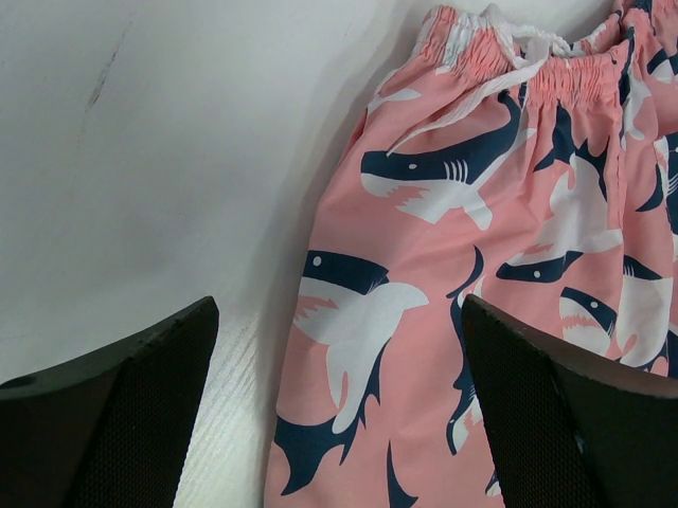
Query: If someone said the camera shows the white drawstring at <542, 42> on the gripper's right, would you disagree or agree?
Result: Agree
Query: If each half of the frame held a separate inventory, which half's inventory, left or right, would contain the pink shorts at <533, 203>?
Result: Right
